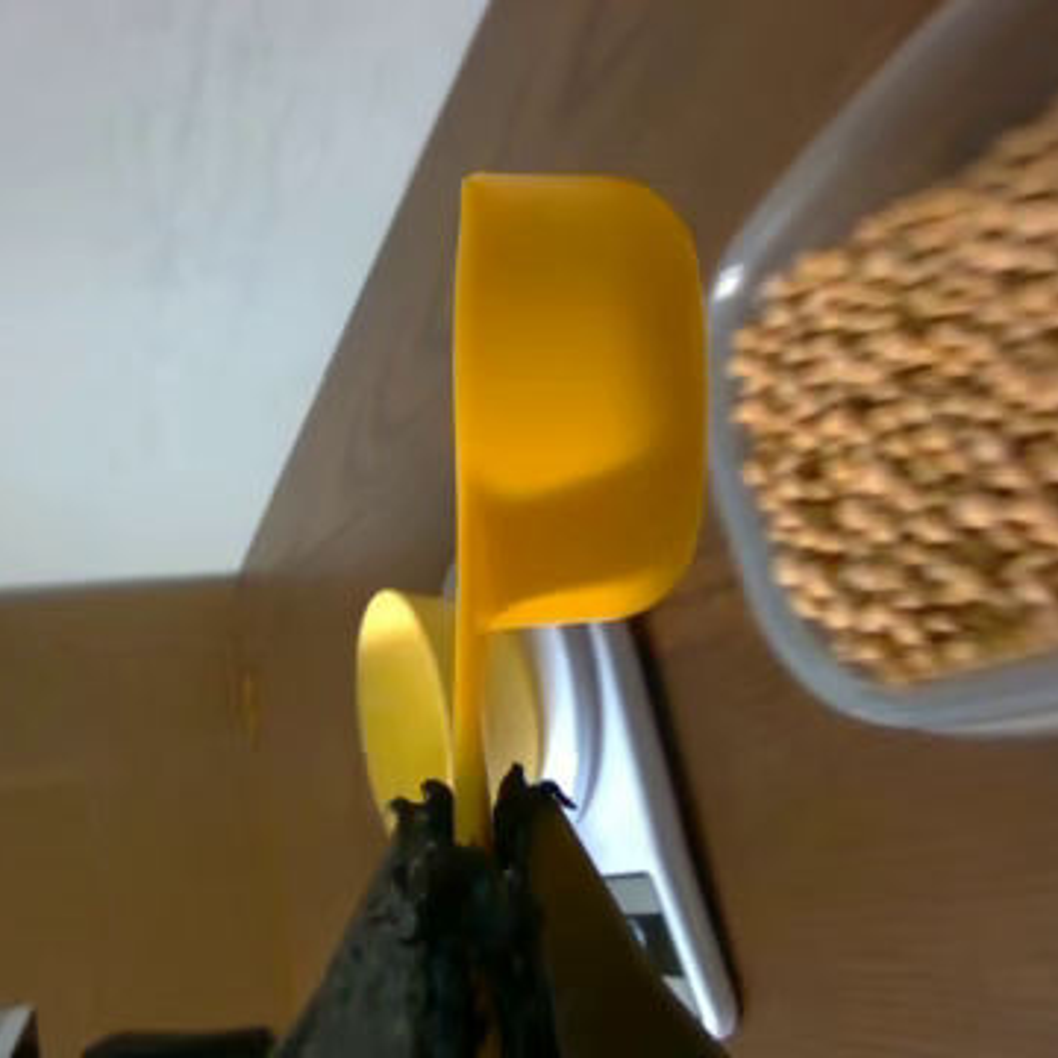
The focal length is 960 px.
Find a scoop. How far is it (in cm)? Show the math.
Location: (574, 260)
Edge pixels: (456, 508), (700, 508)
Size in pixels = 700 - 456 = 244 px
Actual size ≈ 2.8 cm
Distance = focal length * actual size / size in pixels = 960 * 2.8 / 244 = 11.0 cm
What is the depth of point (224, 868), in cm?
109.6
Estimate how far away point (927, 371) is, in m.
0.189
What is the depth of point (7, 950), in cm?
99.4
